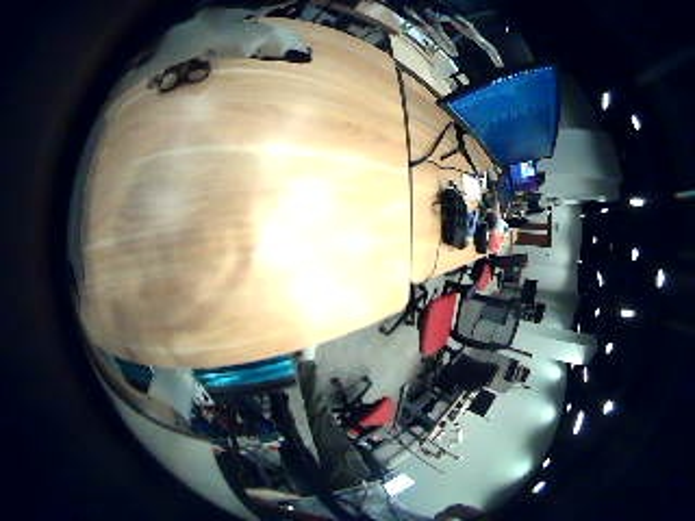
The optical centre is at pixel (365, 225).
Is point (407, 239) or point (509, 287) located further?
point (509, 287)

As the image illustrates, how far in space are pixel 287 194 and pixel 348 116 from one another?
7.63 inches

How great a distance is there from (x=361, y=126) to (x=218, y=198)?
277 millimetres

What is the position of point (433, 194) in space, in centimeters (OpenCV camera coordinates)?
(23.1, -14.8, 49.8)

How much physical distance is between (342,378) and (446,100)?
1838 millimetres

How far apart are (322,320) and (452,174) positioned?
2.227ft

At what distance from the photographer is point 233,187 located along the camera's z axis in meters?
0.174

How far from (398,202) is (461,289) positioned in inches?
39.65

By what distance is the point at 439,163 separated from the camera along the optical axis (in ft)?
1.724

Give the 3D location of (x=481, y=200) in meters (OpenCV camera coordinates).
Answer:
(0.682, -0.224, 0.797)

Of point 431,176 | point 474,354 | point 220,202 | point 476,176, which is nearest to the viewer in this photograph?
point 220,202

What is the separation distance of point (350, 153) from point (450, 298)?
1.192 meters

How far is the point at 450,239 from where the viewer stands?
50.5 cm

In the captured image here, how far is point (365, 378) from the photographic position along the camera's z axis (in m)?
1.291

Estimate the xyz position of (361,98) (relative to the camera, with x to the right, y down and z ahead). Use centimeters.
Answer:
(-0.3, -29.8, 27.5)

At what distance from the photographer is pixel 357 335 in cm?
121.2

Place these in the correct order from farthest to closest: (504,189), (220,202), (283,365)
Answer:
(504,189) → (283,365) → (220,202)

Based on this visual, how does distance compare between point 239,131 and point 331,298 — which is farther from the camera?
point 331,298

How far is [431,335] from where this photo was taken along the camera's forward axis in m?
0.963

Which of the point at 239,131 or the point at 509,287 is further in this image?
the point at 509,287

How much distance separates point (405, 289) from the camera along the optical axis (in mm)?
369

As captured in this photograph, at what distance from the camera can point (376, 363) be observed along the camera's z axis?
1367 mm

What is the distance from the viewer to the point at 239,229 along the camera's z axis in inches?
7.20
